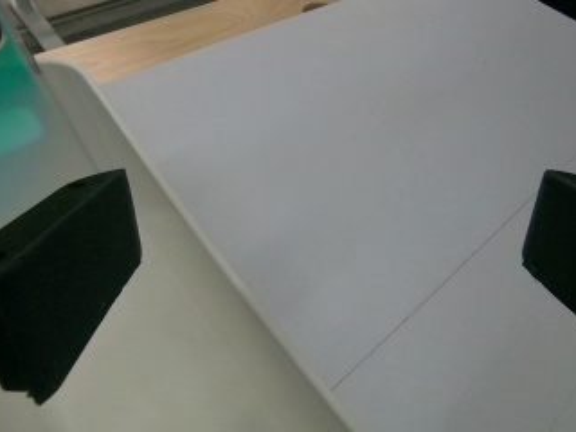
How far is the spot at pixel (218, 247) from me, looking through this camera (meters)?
Roughly 0.253 meters from the viewpoint.
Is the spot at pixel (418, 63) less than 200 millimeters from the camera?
no
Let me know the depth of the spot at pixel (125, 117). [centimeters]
Roughly 31.3 centimeters from the viewpoint.
